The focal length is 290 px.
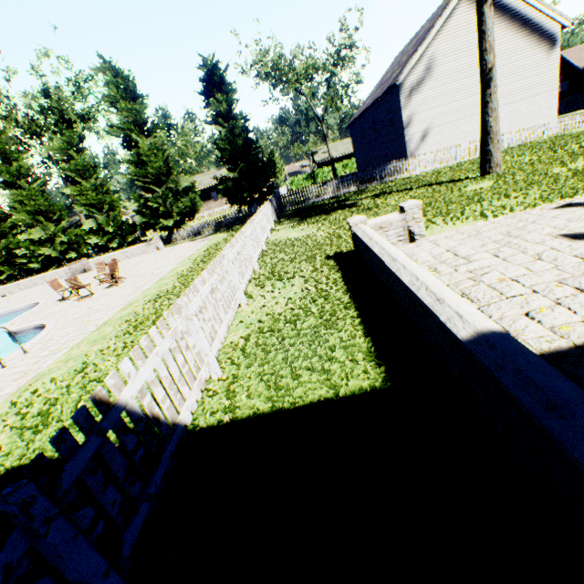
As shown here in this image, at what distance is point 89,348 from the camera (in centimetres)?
743

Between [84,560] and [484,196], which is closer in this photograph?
[84,560]

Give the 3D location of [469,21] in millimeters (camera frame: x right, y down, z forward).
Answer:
(11150, -16997, 18344)

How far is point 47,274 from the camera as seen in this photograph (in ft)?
78.6

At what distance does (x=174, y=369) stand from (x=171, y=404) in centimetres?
42

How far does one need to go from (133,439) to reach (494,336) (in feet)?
10.5

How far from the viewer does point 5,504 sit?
1.57 meters

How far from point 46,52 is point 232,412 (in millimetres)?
40209

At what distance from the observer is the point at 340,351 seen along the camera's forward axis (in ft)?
13.5

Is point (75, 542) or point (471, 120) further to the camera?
point (471, 120)

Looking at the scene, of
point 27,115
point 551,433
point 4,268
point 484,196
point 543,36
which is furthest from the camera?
point 27,115

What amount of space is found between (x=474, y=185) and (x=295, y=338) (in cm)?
1139

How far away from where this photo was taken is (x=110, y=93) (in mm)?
20875

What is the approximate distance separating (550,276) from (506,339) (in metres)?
3.07

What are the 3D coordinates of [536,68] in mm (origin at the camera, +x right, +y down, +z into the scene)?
(16066, -14684, 19219)

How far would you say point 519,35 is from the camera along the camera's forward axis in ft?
60.9

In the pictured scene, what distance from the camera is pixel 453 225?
26.2 feet

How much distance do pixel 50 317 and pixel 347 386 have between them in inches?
530

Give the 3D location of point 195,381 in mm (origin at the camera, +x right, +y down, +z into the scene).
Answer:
(-1294, 1208, 3924)

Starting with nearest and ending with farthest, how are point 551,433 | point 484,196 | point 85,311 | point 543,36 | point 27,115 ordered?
point 551,433 < point 484,196 < point 85,311 < point 543,36 < point 27,115

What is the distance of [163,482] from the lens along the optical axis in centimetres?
286

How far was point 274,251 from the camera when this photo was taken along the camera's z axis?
11328 mm

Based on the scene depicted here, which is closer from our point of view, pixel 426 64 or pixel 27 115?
pixel 426 64
